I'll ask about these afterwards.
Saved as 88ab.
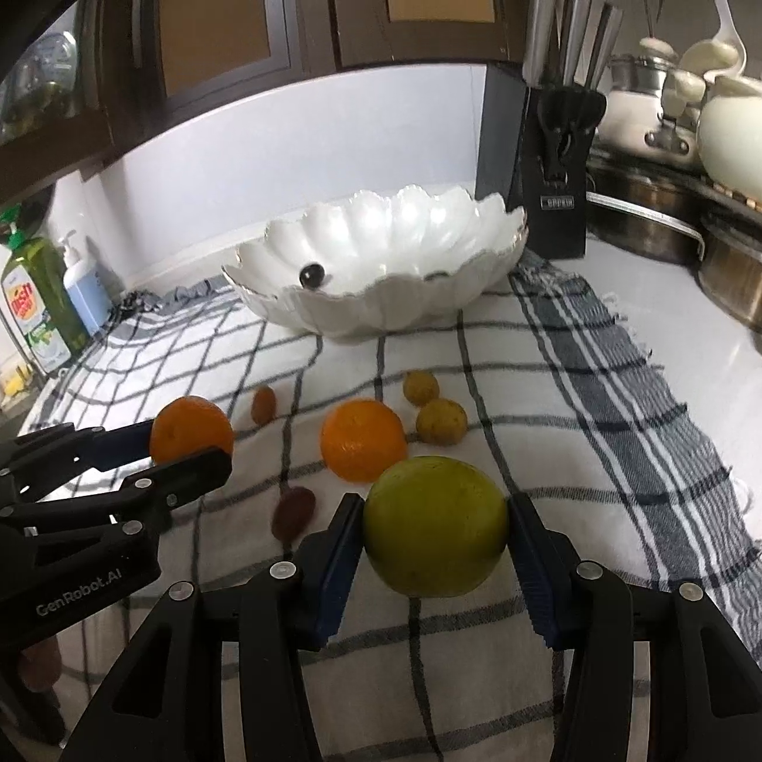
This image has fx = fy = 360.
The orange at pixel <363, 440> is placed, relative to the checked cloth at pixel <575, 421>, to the left in this shot.
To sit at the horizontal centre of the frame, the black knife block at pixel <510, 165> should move left.
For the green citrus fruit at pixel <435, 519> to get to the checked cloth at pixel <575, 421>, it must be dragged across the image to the right.
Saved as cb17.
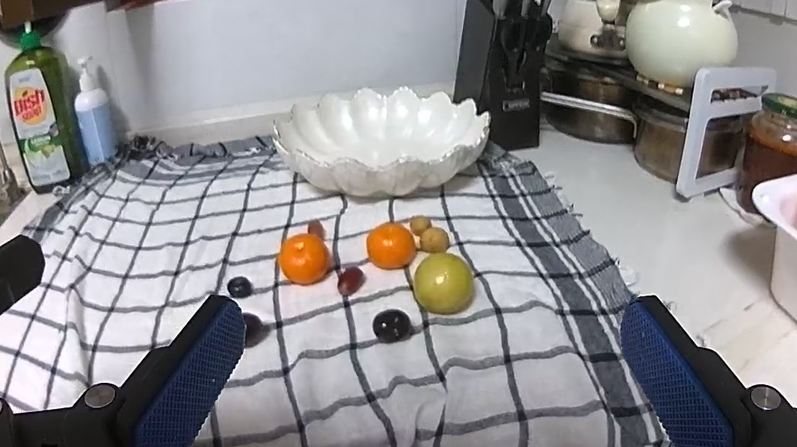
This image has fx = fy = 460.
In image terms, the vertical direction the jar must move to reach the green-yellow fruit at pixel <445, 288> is down.
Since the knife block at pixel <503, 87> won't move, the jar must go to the left in the image to meet it.
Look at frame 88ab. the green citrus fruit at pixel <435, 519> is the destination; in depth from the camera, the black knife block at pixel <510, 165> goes closer
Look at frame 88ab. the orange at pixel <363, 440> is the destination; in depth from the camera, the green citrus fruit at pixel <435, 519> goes farther
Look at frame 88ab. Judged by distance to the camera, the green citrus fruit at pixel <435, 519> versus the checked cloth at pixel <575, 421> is closer.
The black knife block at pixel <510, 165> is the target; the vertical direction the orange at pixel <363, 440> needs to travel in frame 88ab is up.
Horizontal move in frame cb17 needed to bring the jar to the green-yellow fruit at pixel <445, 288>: left.
